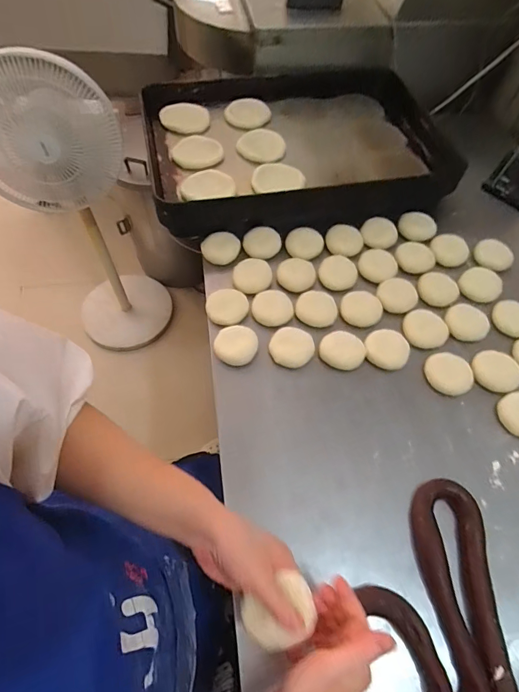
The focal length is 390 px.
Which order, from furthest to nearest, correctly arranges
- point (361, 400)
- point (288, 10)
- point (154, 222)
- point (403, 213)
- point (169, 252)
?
point (169, 252)
point (154, 222)
point (288, 10)
point (403, 213)
point (361, 400)

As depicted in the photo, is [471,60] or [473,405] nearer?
[473,405]

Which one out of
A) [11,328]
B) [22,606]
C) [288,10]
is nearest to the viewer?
[22,606]

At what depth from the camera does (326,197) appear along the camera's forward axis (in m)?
0.729

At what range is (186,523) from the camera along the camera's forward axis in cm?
36.0

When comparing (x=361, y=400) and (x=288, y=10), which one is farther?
(x=288, y=10)

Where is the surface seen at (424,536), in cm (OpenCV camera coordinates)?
(20.7, 24.0, 49.9)

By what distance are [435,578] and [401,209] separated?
2.096 feet

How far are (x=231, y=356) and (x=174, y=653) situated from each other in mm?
364

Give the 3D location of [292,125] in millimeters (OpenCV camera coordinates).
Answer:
(77, -521, 937)

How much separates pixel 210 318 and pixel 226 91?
599mm

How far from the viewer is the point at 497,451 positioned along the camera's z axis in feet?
1.852

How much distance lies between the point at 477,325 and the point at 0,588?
686mm

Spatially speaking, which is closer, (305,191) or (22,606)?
(22,606)

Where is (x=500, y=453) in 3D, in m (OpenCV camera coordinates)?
(0.340, 0.151, 0.563)

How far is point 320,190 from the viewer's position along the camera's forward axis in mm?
712

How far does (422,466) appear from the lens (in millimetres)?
546

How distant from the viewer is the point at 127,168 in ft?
4.076

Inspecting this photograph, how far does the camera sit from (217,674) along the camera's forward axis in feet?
1.756

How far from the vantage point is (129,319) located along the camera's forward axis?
5.153 feet

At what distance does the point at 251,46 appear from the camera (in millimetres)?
859

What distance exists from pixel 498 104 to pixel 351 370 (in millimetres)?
902

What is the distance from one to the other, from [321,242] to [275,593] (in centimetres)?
56.0
